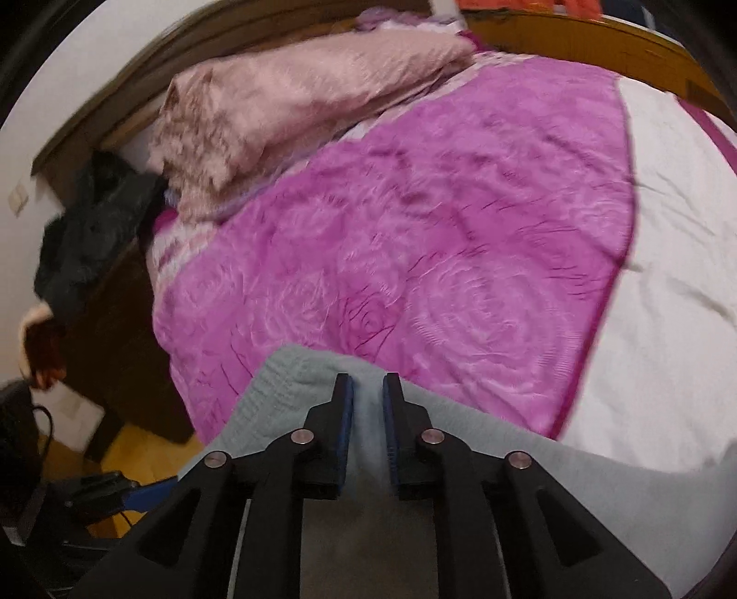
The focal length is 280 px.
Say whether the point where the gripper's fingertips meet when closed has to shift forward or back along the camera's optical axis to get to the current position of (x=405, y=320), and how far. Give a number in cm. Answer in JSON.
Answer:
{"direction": "forward", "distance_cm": 3.4}

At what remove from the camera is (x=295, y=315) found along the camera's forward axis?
20.2 centimetres

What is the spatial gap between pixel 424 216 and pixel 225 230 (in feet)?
0.70

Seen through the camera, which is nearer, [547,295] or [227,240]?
[547,295]

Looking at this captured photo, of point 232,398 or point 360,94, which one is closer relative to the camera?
point 232,398

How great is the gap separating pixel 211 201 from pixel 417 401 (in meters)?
0.46

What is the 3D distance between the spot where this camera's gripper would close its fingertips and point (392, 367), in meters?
0.02

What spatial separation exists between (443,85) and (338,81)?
1.058 feet

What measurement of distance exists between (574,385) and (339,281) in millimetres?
167

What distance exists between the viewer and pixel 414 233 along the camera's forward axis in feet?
0.69

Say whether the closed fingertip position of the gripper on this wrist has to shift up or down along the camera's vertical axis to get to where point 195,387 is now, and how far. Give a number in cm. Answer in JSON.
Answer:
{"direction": "down", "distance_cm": 2.3}

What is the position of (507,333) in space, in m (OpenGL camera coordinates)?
(0.076, -0.013, -0.141)

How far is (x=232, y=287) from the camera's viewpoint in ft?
0.79

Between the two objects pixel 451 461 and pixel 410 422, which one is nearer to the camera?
pixel 451 461

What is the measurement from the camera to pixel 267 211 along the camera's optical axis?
291 mm

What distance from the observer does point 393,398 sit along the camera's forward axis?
102 millimetres

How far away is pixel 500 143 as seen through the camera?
0.907 ft

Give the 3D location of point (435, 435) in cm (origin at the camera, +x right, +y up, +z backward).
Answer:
(2.0, -3.8, -7.8)

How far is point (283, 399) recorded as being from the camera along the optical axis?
0.13 meters

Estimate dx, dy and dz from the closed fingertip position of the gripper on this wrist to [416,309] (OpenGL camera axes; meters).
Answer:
(0.027, 0.036, -0.037)

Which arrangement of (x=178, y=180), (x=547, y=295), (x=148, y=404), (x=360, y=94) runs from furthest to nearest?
1. (x=148, y=404)
2. (x=178, y=180)
3. (x=360, y=94)
4. (x=547, y=295)

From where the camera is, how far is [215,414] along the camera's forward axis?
16.3 centimetres

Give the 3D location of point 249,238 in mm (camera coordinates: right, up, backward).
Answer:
(-126, 75, -277)

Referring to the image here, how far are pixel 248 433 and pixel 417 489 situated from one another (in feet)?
0.32

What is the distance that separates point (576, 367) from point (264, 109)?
18.07 inches

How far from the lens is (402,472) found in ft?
0.23

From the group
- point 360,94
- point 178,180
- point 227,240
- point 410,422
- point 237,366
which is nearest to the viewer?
point 410,422
